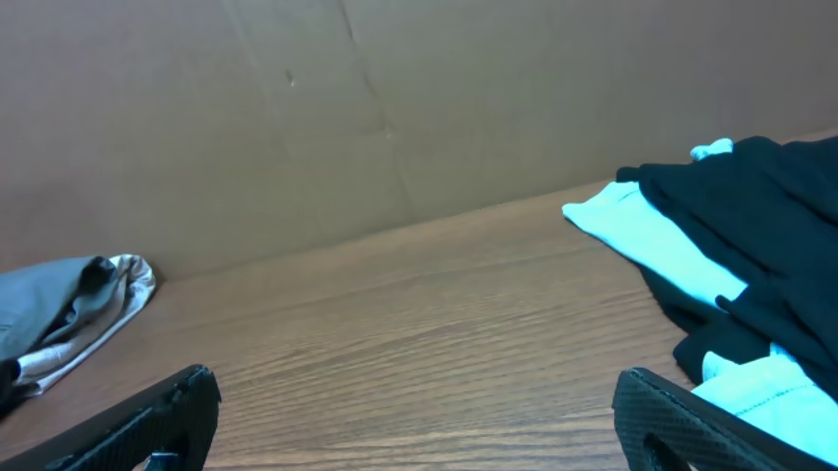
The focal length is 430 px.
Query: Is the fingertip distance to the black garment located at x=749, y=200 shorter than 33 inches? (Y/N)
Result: Y
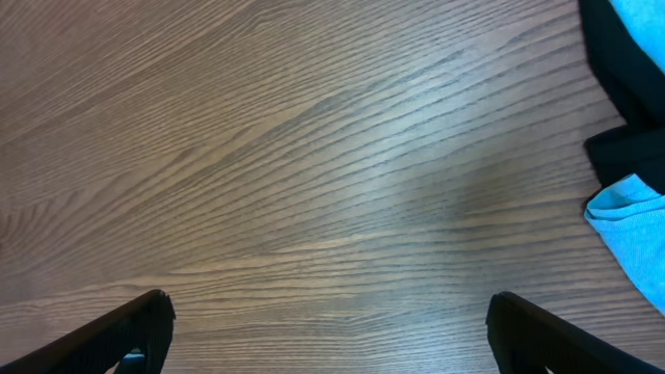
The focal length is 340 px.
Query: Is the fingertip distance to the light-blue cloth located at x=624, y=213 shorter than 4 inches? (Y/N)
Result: N
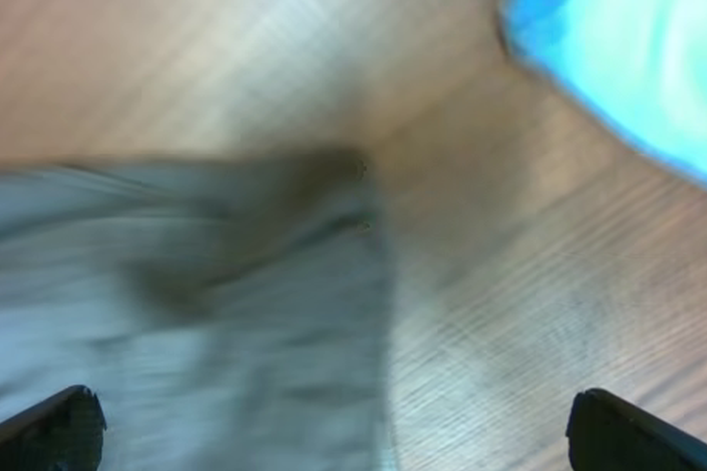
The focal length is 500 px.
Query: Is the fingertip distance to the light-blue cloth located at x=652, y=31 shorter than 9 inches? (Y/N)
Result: Y
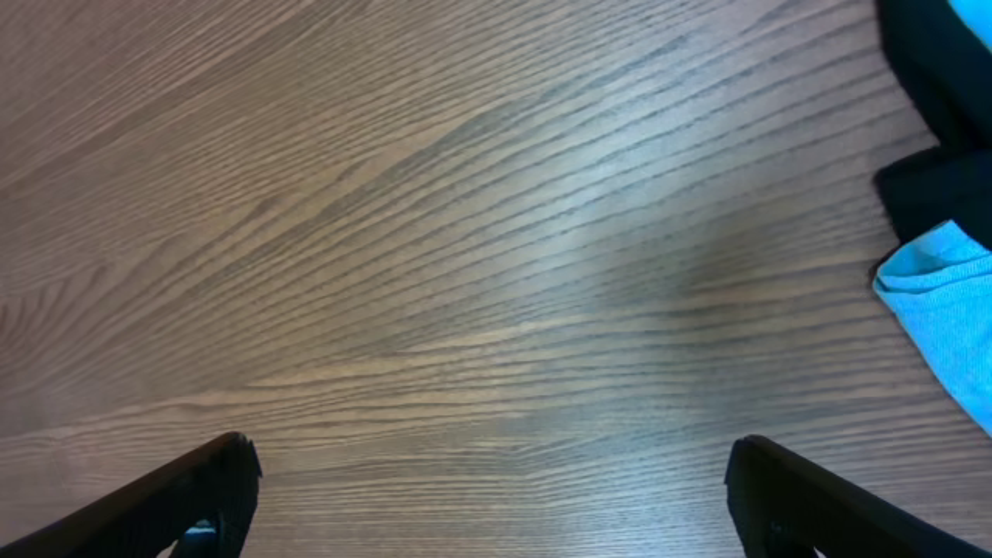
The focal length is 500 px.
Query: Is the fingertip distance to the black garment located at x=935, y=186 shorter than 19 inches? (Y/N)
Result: Y
